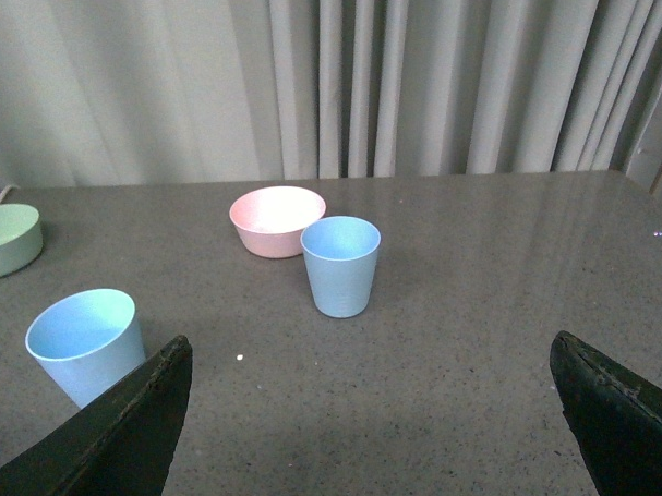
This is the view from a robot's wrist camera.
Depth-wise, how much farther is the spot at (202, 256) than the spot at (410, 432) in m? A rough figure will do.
Approx. 0.21 m
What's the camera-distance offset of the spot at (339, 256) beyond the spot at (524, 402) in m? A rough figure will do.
Approx. 0.11 m
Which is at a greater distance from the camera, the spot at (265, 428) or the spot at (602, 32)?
The spot at (602, 32)
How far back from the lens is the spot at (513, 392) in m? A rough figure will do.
Approx. 0.36 m
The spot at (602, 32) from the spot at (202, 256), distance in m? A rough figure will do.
Approx. 0.61 m
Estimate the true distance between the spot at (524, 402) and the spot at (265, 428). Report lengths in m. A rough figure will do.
Approx. 0.21 m
